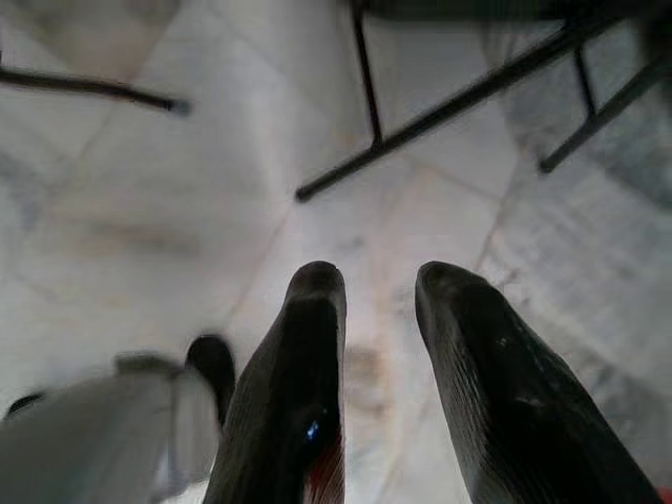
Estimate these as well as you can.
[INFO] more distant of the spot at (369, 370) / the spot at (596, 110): The spot at (369, 370).
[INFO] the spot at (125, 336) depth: 24.2 inches.
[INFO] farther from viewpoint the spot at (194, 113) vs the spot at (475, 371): The spot at (194, 113).
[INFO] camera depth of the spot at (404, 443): 25.4 inches.
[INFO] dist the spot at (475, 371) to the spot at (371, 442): 25.1 inches.
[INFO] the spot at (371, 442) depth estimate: 25.1 inches.
